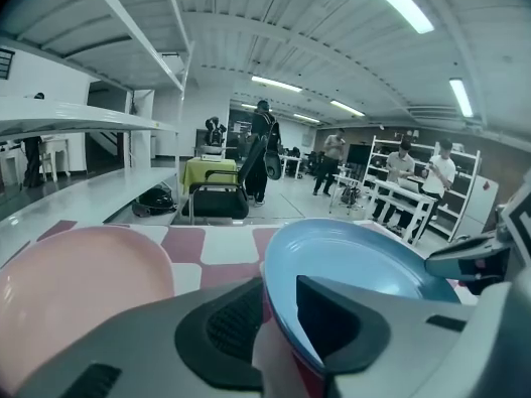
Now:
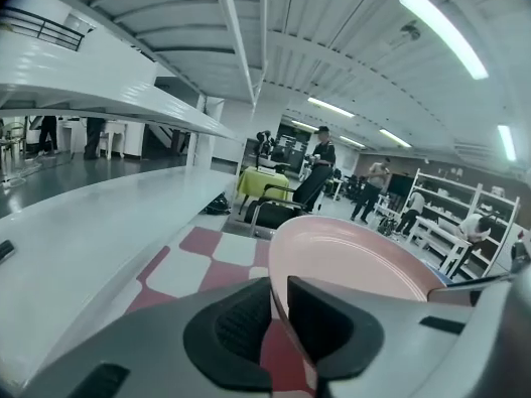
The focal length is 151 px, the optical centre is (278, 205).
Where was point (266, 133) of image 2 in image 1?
[214, 120]
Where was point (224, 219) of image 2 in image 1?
[171, 217]
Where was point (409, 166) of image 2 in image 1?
[365, 135]
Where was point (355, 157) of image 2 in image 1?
[312, 134]
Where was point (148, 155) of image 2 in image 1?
[93, 167]
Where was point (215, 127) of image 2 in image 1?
[113, 117]
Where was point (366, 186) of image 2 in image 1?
[324, 160]
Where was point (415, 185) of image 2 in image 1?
[373, 152]
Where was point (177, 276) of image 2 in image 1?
out of view
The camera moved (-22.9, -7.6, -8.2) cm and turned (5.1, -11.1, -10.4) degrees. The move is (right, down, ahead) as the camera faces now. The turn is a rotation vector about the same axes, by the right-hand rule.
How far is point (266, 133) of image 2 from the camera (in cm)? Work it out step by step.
Same point in image 1: (214, 120)
Lens distortion: too large to triangulate
Depth: about 429.9 cm
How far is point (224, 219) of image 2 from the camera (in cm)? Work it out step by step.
Same point in image 1: (171, 217)
Lens distortion: too large to triangulate
Depth: about 153.1 cm
